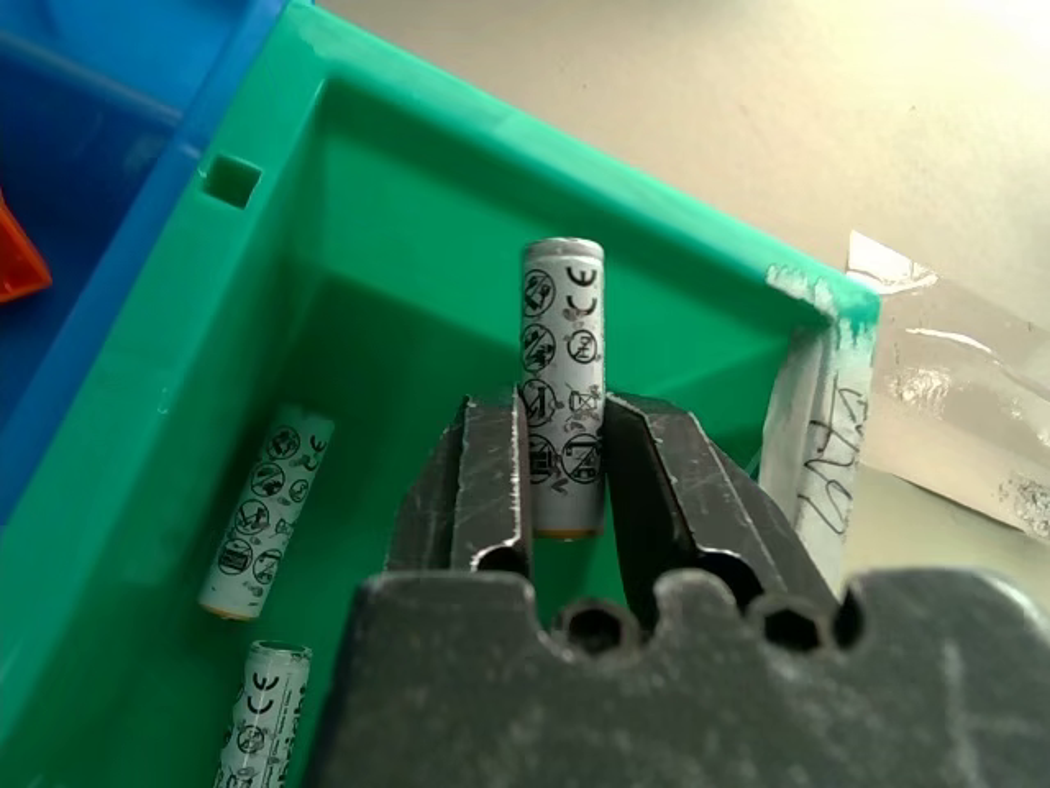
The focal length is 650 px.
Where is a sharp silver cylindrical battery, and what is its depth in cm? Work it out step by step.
Pixel: (271, 501)
Edges: (224, 616), (308, 412)
Size in the image = sqrt((308 - 224)**2 + (616 - 412)**2) = 221 px
True size ~ 5.0 cm
Distance from the camera = focal length * true size / size in the image = 650 * 5.0 / 221 = 14.7 cm
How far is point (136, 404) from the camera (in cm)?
8.5
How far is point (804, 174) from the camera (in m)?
0.229
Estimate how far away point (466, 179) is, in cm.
11.6
